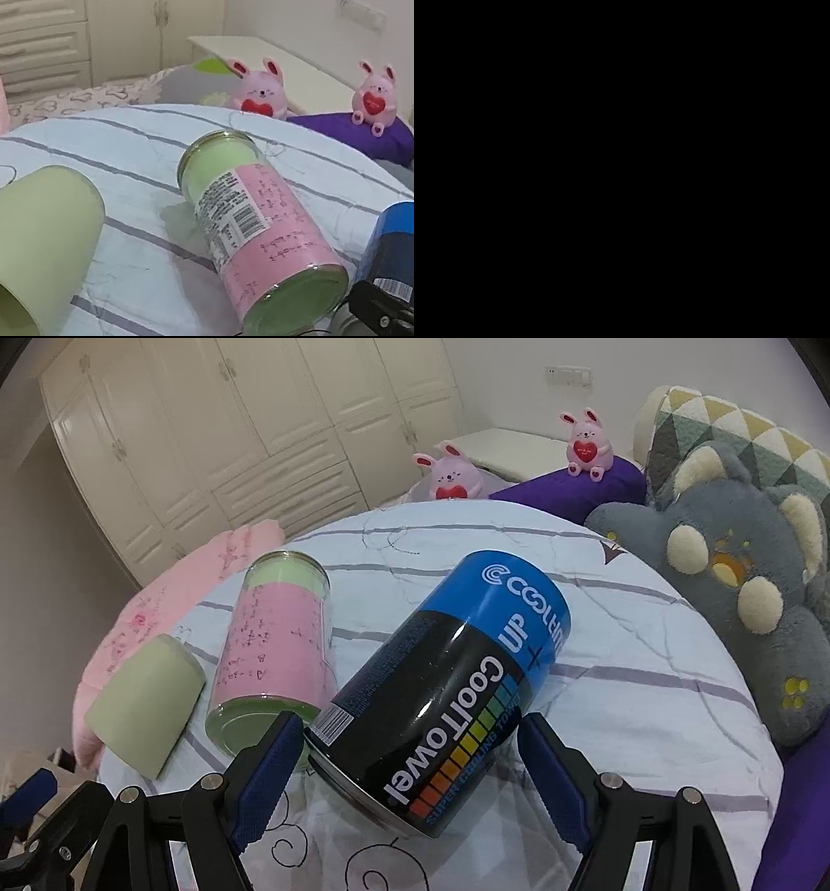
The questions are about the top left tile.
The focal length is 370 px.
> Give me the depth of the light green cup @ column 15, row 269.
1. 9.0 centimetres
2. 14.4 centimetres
2.
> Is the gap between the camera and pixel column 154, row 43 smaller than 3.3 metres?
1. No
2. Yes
2.
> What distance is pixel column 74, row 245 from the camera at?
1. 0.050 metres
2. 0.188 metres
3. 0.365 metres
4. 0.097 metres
2.
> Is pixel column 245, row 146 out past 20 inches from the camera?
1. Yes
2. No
2.
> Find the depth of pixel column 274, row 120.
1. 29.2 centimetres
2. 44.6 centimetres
2.
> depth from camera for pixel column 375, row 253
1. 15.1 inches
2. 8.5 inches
2.
